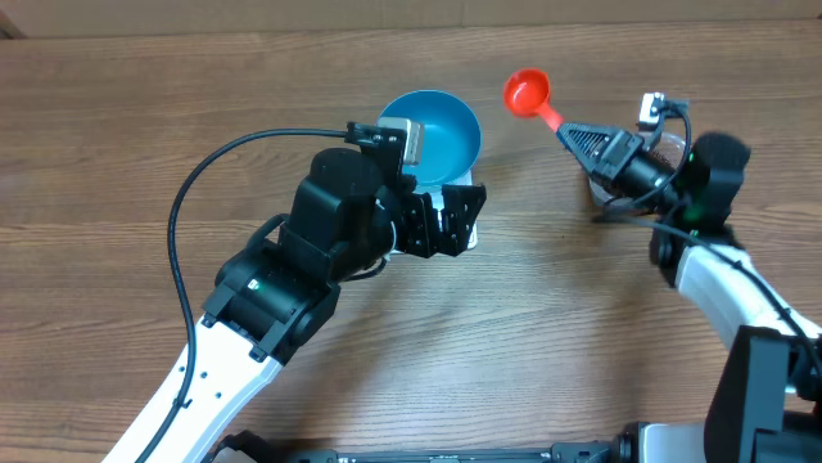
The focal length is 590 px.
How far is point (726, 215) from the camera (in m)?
0.65
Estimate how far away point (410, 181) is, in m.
0.67
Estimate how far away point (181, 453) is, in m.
0.40
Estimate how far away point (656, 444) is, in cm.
64.2
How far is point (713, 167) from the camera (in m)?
0.61
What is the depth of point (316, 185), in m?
0.43
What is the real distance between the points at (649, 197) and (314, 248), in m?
0.44
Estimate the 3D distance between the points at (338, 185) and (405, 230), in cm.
13.1
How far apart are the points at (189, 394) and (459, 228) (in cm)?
26.8
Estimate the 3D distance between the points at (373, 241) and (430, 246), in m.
0.06
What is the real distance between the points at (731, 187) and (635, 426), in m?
0.30
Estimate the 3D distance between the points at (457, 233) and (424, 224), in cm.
3.3
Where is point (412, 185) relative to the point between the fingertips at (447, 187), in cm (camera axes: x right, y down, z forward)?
-3.8, -0.4, 2.9
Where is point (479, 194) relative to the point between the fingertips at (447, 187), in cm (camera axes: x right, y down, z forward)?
2.9, 1.1, -4.9
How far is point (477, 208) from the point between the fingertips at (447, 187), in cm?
6.2
